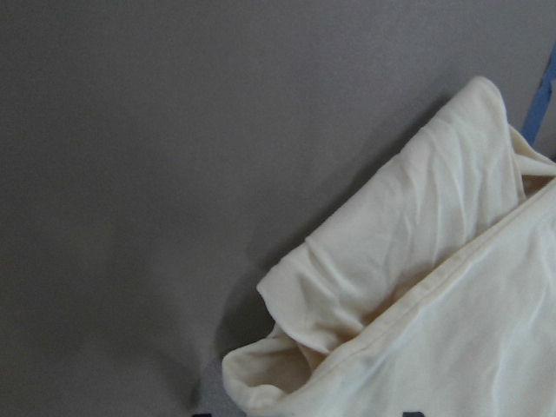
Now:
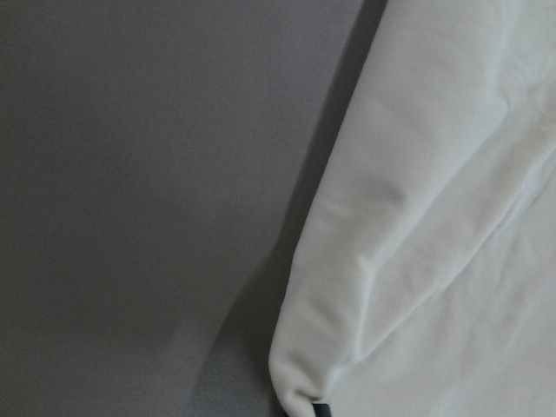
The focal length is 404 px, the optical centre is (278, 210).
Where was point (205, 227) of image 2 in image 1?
[169, 297]
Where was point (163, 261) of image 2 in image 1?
[129, 334]
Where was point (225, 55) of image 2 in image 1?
[179, 128]
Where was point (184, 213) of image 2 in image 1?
[147, 285]
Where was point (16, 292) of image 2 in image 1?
out of view
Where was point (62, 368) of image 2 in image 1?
out of view
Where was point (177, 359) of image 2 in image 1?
out of view
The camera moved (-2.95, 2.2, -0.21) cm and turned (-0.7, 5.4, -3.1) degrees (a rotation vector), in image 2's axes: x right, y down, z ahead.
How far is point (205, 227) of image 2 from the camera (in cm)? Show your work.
Same point in image 1: (169, 297)
Lens distortion: small
Without the rotation = (169, 297) rotated by (0.7, -5.4, 3.1) degrees = (123, 287)
Parallax in x = 123 - 205 = -82 px
Pixels from centre = 123 - 278 = -155 px
Depth = (focal length · move right - pixels from centre · move ahead) / parallax = (404 · (-2.95) - (-155) · (-0.21)) / (-82) = (-1191.8 - 32.55) / (-82) = -1224.35 / (-82) = 14.9 cm
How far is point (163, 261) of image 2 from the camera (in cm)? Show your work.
Same point in image 1: (129, 334)
Lens distortion: small
Without the rotation = (129, 334) rotated by (0.7, -5.4, 3.1) degrees = (78, 324)
Parallax in x = 78 - 163 = -85 px
Pixels from centre = 78 - 278 = -200 px
Depth = (focal length · move right - pixels from centre · move ahead) / parallax = (404 · (-2.95) - (-200) · (-0.21)) / (-85) = (-1191.8 - 42) / (-85) = -1233.8 / (-85) = 14.5 cm
